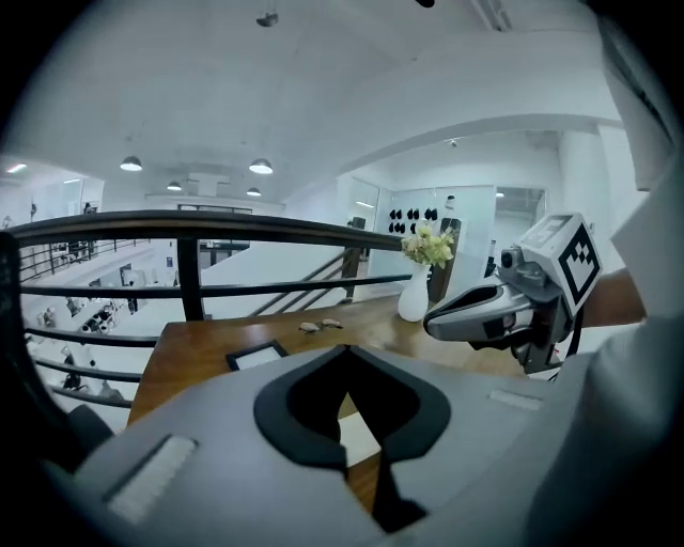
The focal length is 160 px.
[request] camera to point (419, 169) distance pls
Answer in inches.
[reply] about 127.1 inches
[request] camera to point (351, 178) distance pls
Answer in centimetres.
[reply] about 315.8 centimetres
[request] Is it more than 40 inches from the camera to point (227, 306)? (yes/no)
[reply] yes
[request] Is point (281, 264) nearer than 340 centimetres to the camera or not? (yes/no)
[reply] yes
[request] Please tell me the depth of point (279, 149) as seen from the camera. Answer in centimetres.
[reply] about 336.0 centimetres
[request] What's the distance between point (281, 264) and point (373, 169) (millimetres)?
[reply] about 3138 millimetres
